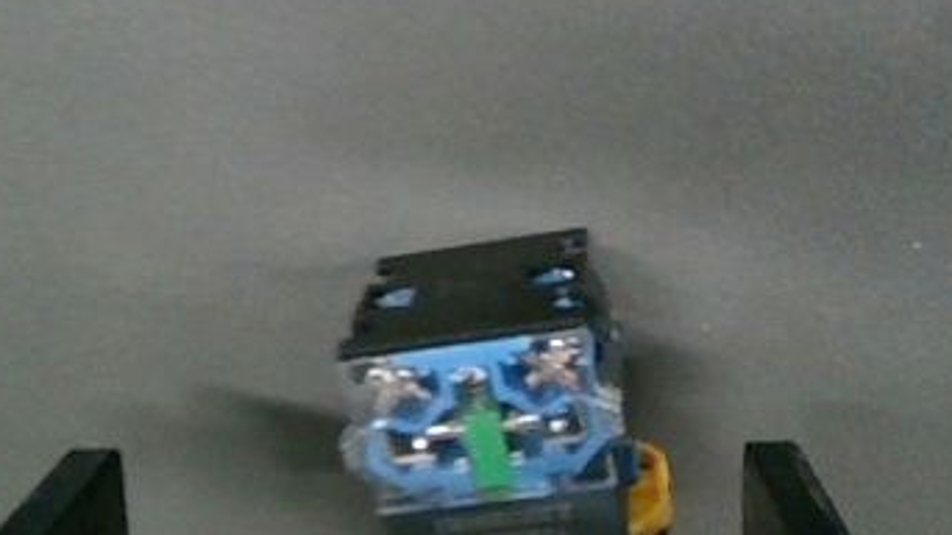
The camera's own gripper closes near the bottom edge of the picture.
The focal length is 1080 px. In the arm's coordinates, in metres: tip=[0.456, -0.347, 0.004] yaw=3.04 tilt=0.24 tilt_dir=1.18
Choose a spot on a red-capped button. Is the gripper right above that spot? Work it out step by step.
Red-capped button: at (491, 472)
Where the gripper would land: (439, 517)
Gap right in the picture ≈ 0.010 m
Gap up in the picture ≈ 0.023 m
Picture right, in the arm's axes = (cos(yaw), sin(yaw)) = (cos(3.04), sin(3.04)) = (-0.995, 0.101)
Picture up, in the arm's axes = (-sin(yaw), cos(yaw)) = (-0.101, -0.995)
Move = gap right · picture right + gap up · picture up = 0.010 · (-0.995, 0.101) + 0.023 · (-0.101, -0.995) = (-0.012, -0.022) m
Target = tip + move = (0.456, -0.347) + (-0.012, -0.022) = (0.444, -0.369) m
Length of the move = √((-0.012)² + (-0.022)²) = 0.025 m
Lined up (within 0.02 m)? 0.025 ≥ 0.02, so no
